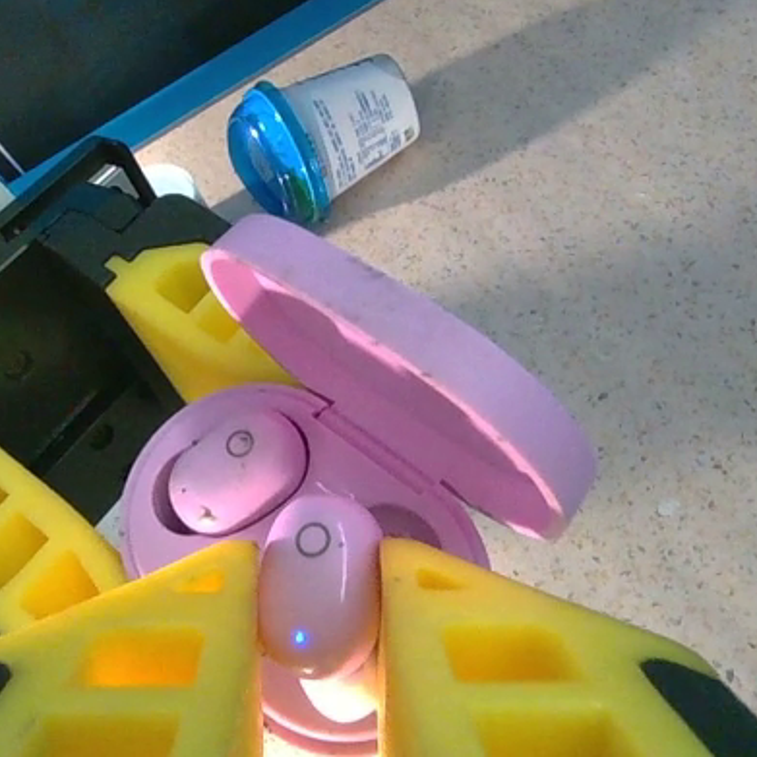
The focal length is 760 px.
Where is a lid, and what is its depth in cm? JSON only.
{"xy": [411, 374], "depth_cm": 8.6}
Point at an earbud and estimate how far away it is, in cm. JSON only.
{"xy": [242, 467], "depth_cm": 10.9}
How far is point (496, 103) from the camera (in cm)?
53.6
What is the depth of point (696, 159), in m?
0.46
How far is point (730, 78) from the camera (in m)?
0.48
